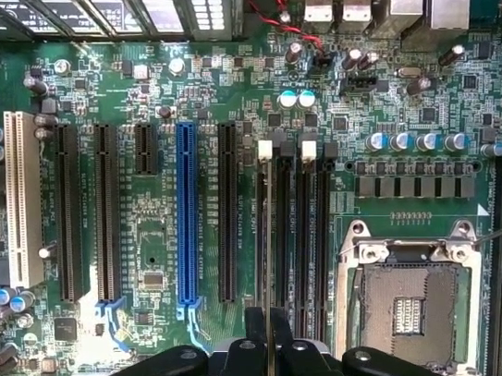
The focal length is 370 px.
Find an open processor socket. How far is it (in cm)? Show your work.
Pixel: (410, 304)
Edges: (336, 302), (479, 303)
Apparent size = sqrt((479 - 336)^2 + (303 - 302)^2) = 143 px
Physical size ≈ 7.7 cm
Depth = focal length * physical size / apparent size = 370 * 7.7 / 143 = 19.9 cm
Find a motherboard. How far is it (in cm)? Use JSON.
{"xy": [155, 167], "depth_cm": 18.3}
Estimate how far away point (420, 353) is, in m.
0.19
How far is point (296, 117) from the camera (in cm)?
18.6
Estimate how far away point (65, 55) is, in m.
0.18
